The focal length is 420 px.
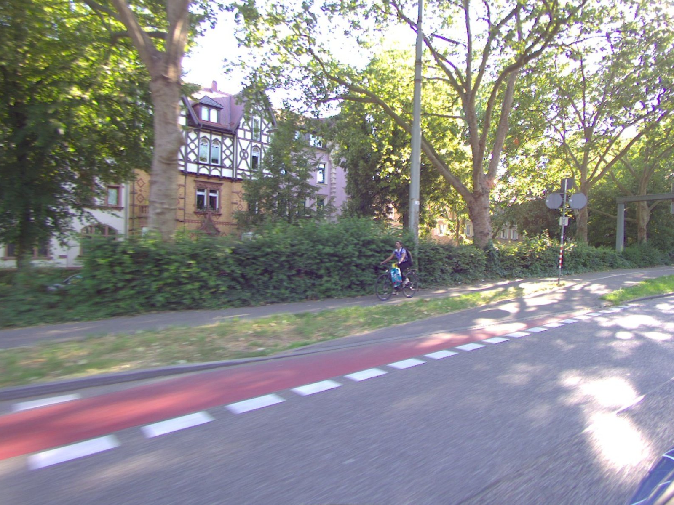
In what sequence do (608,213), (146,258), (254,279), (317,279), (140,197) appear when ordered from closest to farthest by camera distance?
(146,258) < (254,279) < (317,279) < (140,197) < (608,213)

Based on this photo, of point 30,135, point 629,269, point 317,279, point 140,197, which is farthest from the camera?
point 140,197

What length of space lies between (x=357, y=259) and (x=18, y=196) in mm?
12415

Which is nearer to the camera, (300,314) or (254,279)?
(300,314)

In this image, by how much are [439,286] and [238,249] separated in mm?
6968

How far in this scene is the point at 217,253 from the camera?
29.9 feet

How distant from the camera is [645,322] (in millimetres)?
8364

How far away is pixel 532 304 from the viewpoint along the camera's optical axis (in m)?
10.7

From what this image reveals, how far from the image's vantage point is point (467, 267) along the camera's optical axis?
52.2 feet

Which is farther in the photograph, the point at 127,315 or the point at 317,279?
the point at 317,279

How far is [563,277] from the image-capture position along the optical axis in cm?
1765

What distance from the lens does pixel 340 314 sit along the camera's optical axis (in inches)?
335

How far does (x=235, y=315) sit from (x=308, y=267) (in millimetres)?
3436

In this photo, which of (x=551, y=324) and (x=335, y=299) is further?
(x=335, y=299)

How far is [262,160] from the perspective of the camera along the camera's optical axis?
82.3 ft

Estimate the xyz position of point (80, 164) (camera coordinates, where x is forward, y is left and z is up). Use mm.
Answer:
(19534, 11944, 3958)

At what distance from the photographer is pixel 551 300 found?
447 inches

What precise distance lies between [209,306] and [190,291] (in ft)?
1.69

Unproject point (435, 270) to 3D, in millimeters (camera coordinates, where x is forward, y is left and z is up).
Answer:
(14408, -3403, -598)

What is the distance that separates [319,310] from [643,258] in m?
28.8

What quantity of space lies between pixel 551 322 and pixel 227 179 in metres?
31.5

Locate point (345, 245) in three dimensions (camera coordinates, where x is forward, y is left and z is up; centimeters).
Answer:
(1172, -23, 21)

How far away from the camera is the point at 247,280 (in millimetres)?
10070
